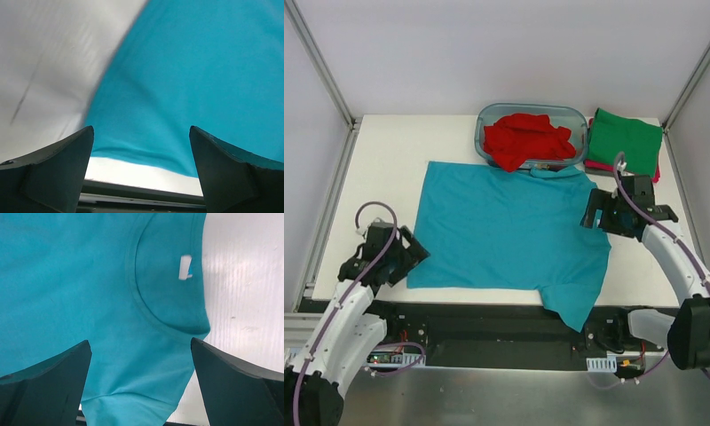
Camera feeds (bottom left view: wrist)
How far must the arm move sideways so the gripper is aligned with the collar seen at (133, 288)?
0.011 m to the left
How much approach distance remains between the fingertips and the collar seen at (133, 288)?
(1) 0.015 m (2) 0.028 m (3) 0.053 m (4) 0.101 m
(4)
